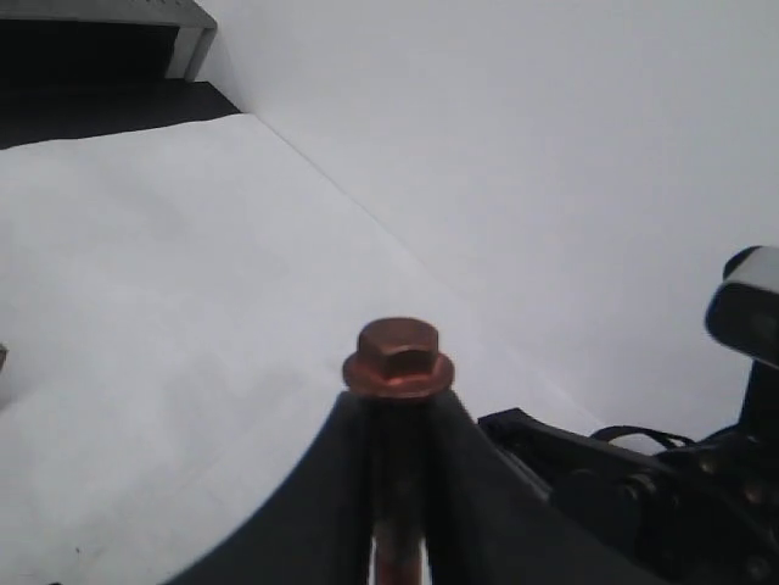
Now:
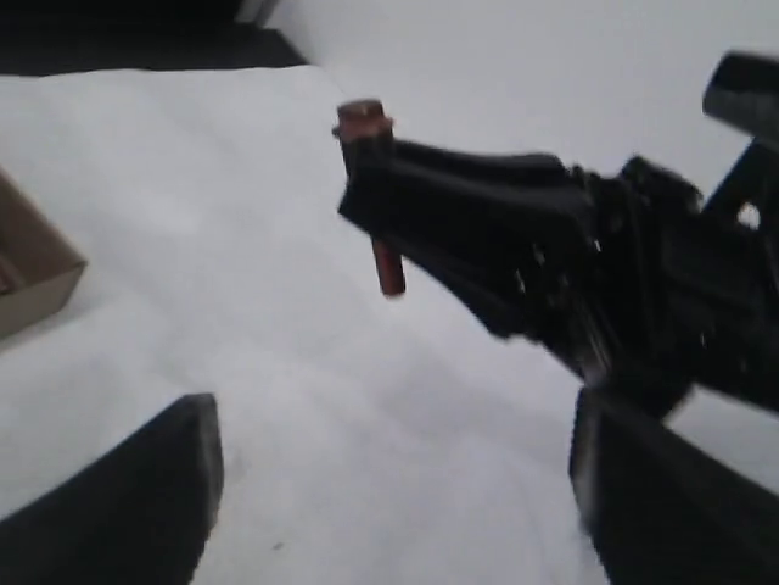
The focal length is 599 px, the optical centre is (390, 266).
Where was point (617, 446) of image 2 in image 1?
on the gripper
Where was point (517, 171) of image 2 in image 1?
moved
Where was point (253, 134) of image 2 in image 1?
[188, 189]
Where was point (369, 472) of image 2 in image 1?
hidden
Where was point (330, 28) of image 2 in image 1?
[261, 76]
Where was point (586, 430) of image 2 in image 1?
on the gripper
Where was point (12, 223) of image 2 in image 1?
out of view
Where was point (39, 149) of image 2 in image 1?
out of view
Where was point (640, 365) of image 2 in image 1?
moved
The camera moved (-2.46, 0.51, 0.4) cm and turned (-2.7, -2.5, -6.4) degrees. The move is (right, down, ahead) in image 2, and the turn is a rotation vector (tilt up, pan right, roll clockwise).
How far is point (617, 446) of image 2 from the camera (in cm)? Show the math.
Same point in image 1: it moves with the camera, so can't triangulate
Depth ≈ 9.8 cm
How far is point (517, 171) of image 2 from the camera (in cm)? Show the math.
Same point in image 1: it moved, so can't triangulate
Depth ≈ 21.6 cm
